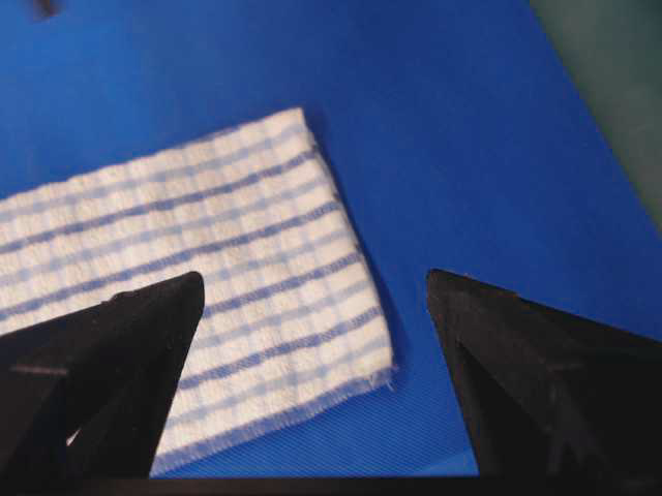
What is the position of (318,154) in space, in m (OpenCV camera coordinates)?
(-0.004, -0.049, 0.318)

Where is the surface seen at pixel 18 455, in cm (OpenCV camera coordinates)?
(-3.3, 2.1, 7.2)

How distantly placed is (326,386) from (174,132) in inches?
5.64

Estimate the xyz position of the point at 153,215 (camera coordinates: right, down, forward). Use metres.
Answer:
(-0.078, -0.019, 0.302)

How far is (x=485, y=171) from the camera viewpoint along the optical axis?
32.4cm

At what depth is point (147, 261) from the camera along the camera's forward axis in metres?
0.293

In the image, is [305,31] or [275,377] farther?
[305,31]

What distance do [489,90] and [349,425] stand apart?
18.4 centimetres

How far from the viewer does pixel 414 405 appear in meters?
0.277

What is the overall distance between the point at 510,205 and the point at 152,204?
166mm

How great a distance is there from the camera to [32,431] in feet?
0.249

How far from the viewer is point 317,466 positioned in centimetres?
26.6

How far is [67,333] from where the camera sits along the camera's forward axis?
10.0 cm

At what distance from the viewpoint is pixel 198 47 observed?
346 millimetres

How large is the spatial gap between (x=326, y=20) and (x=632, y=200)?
0.590 feet

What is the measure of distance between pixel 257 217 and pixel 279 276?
0.101 ft

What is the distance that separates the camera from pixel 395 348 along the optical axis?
28.7cm

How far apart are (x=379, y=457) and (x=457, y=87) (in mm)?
188

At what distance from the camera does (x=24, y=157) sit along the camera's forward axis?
31.5cm
